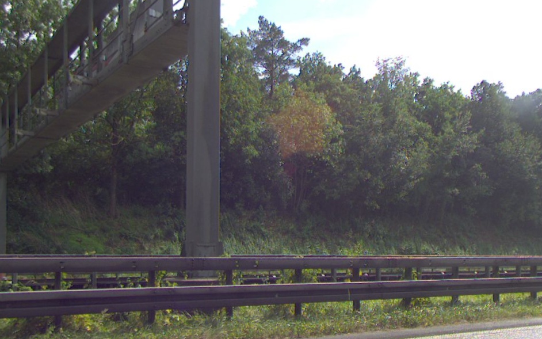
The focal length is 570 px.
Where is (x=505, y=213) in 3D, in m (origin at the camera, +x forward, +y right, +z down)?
(58.13, 23.31, 4.39)

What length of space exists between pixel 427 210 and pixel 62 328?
50.7 meters

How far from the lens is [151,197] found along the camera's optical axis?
131 feet

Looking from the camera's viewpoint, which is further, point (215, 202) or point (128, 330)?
point (215, 202)

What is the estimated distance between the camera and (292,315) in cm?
890

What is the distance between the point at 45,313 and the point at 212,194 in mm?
3343

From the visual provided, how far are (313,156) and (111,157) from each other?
63.1ft

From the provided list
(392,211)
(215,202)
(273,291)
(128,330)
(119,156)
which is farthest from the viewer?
(392,211)

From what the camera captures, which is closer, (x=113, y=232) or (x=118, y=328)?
(x=118, y=328)

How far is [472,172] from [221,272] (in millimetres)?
52655

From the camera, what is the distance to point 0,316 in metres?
7.61

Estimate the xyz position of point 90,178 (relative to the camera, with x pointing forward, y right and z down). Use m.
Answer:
(44.16, -14.33, 0.65)

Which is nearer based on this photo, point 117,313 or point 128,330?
point 128,330

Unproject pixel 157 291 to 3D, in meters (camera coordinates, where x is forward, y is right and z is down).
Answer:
(7.75, -1.59, 1.64)

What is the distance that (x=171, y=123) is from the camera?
4252 cm

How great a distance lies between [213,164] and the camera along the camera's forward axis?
9781 mm

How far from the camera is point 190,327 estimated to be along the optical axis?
24.9 feet

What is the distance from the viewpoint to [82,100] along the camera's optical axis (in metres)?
15.6

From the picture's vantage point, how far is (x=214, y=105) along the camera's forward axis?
9.86 meters

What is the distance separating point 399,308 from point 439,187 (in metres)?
47.2

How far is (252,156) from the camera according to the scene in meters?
45.2

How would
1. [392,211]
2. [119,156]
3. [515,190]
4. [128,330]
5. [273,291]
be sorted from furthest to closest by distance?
[515,190], [392,211], [119,156], [273,291], [128,330]

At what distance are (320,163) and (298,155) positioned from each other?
297cm
